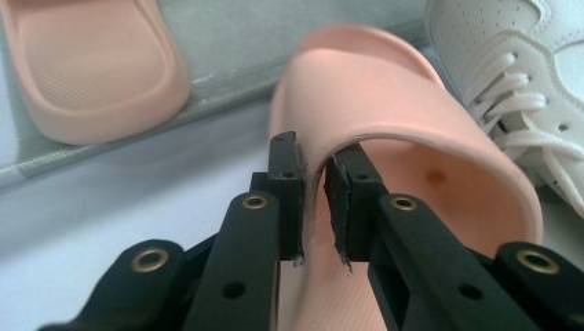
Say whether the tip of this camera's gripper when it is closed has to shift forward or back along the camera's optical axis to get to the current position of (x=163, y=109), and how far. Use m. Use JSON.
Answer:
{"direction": "forward", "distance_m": 0.057}

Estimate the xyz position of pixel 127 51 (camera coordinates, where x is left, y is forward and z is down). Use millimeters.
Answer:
(95, 171, -66)

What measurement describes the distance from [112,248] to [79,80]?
0.293ft

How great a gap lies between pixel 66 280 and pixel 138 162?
0.069 metres

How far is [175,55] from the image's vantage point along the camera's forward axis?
0.603ft

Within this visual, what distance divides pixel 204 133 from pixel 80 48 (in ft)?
0.269

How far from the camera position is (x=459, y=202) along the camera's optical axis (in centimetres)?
13.3

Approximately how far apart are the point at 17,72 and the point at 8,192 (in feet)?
0.213

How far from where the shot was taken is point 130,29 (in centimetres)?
18.7

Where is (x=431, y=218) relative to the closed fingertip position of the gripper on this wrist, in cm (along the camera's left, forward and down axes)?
(-2.8, -3.8, 1.7)

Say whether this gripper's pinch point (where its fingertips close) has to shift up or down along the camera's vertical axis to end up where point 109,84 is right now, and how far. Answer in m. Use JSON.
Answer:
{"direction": "up", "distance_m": 0.038}

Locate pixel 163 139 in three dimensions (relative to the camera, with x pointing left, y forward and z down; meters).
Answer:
(0.081, 0.188, -0.016)

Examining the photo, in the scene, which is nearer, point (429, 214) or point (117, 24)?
point (429, 214)

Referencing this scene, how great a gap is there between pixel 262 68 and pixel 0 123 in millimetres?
169

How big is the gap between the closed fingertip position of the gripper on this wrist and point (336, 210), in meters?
0.026

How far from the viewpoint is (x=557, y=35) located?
0.145 m

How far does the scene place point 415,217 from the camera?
0.070m

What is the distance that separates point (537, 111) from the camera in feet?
0.469

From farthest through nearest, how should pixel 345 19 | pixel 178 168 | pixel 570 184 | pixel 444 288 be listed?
pixel 345 19 > pixel 178 168 > pixel 570 184 > pixel 444 288

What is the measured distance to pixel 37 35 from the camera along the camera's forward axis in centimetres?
17.6

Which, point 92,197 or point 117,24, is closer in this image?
point 92,197

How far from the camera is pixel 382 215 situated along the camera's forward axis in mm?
74

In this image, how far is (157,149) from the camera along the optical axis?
0.602 feet

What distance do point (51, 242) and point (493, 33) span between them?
0.260 meters

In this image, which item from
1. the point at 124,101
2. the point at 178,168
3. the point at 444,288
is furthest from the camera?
the point at 178,168

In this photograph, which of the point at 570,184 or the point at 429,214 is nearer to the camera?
the point at 429,214

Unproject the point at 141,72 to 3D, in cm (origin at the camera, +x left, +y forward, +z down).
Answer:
(8.3, 16.4, -5.2)
